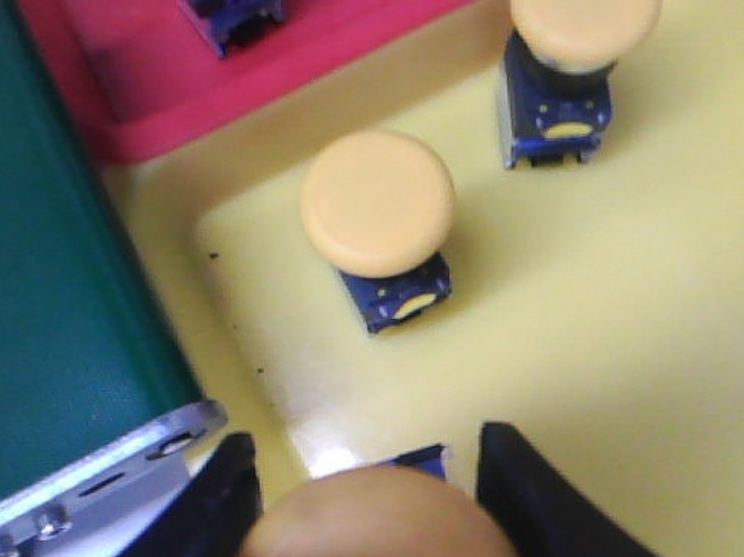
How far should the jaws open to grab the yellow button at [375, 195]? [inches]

approx. 1.4 in

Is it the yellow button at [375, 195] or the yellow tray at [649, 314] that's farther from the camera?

the yellow tray

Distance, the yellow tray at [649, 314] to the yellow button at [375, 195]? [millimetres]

approx. 115 mm

